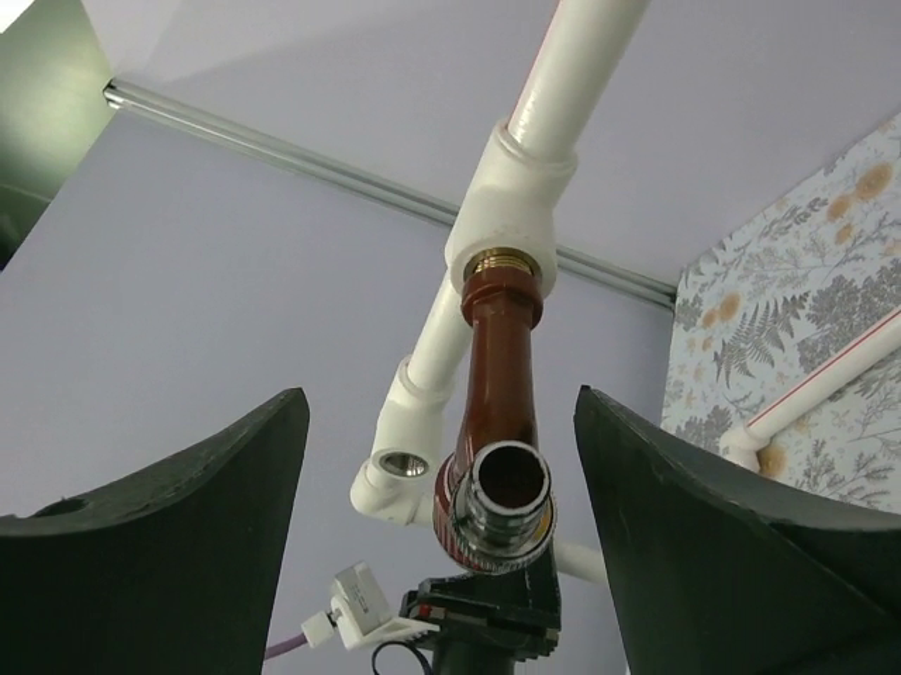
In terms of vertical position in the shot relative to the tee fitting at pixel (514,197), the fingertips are further down.
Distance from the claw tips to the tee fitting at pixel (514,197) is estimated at 8.1 cm.
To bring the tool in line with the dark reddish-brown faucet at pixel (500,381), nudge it right.
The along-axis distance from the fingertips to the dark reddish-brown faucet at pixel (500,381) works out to 0.6 cm.
